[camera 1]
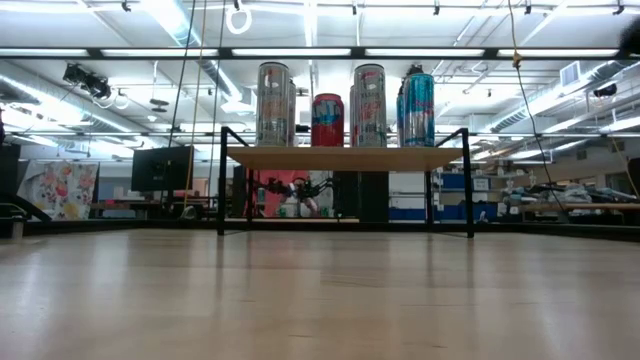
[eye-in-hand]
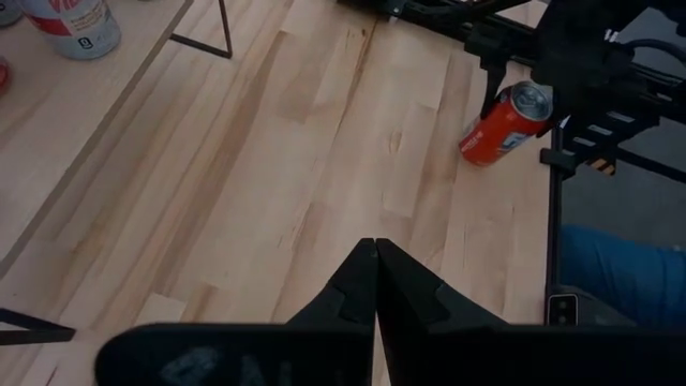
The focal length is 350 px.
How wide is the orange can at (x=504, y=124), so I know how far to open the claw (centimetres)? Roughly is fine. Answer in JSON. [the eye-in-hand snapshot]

{"answer_cm": 6}

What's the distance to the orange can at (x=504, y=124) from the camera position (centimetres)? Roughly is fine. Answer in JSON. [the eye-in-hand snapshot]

{"answer_cm": 42}

